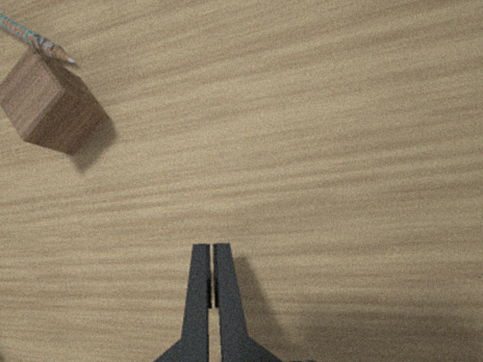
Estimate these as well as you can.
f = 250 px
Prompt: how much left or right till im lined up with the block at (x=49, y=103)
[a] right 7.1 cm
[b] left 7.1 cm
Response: b

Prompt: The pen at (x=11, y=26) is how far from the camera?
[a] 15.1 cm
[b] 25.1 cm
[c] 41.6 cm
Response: a

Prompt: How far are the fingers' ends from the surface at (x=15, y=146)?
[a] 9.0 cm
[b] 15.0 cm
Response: b

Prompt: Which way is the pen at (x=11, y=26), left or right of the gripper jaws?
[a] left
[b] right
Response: a

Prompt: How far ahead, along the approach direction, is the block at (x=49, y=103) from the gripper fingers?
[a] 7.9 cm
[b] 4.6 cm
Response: b

